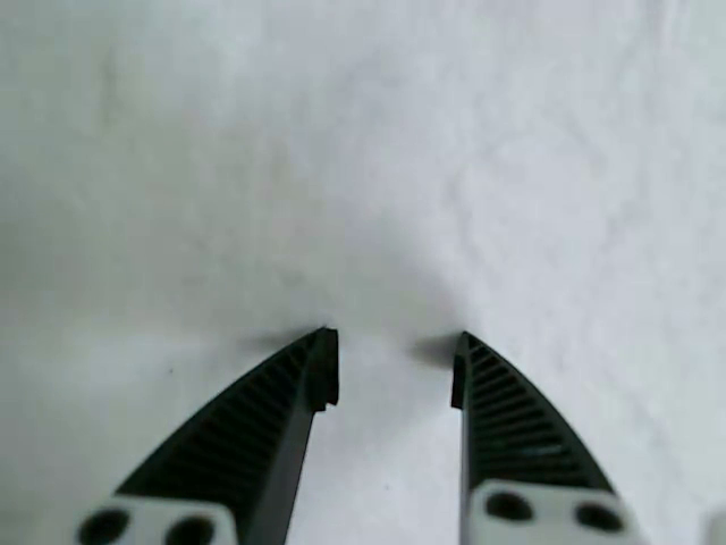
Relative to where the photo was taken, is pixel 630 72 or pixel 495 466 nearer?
pixel 495 466

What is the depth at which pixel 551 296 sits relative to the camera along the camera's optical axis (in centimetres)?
12.3

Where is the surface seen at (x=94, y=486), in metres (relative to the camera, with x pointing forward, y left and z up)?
(0.139, 0.073, -0.058)

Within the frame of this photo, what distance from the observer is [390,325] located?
12.5cm

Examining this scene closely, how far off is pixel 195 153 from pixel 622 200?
9.6 centimetres

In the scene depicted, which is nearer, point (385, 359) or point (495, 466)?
point (495, 466)

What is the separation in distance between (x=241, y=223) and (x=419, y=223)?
4.1 cm

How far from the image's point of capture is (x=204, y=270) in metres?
0.122

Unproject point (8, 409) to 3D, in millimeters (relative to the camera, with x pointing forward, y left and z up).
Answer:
(134, 92, -36)

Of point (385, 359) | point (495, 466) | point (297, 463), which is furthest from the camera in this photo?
point (385, 359)

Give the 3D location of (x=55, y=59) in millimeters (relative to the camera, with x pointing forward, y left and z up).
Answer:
(109, 66, 45)

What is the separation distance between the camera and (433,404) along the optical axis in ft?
0.431

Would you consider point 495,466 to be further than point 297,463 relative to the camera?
No

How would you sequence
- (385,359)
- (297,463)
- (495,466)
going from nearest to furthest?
(495,466) → (297,463) → (385,359)

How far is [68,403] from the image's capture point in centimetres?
13.3

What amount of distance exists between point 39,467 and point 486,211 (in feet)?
0.443

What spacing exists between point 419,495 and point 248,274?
7.5cm

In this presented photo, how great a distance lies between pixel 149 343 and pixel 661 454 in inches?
5.30

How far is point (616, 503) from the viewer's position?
73 millimetres

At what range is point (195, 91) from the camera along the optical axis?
110 millimetres

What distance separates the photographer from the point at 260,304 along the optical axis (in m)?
0.124

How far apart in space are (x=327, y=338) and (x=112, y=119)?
68mm

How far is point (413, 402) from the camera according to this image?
13.1 cm
